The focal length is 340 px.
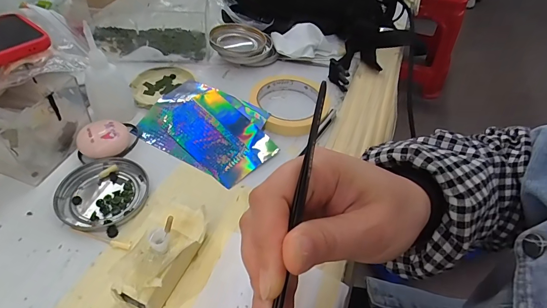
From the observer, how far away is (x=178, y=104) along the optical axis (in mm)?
405

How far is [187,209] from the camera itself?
28.3 centimetres

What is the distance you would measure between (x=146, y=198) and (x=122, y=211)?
0.024m

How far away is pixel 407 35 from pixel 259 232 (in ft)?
1.398

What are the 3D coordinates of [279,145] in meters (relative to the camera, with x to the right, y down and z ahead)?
(0.006, -0.009, 0.380)

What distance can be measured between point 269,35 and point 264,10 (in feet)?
0.293

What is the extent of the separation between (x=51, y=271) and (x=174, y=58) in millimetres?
309

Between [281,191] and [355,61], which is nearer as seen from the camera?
[281,191]

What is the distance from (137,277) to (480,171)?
254mm

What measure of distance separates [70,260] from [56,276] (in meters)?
0.015

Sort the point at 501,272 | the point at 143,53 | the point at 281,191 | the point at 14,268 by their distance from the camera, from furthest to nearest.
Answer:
the point at 143,53, the point at 501,272, the point at 14,268, the point at 281,191

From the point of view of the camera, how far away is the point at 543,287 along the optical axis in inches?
8.54

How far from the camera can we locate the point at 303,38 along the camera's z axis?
0.503 metres

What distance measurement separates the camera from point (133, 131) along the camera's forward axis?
0.386 meters

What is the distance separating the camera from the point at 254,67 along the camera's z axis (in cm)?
48.9

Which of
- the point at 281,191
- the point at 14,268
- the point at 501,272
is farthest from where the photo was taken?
the point at 501,272

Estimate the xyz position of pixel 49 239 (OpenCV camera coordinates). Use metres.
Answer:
(-0.190, 0.072, 0.291)

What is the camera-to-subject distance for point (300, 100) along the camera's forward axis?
452 millimetres

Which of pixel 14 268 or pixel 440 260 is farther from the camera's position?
pixel 14 268

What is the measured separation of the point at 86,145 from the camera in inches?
13.42

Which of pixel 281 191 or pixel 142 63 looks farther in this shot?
pixel 142 63

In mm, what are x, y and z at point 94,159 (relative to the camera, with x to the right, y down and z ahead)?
(-181, 5, 346)

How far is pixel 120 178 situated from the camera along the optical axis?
0.339 m
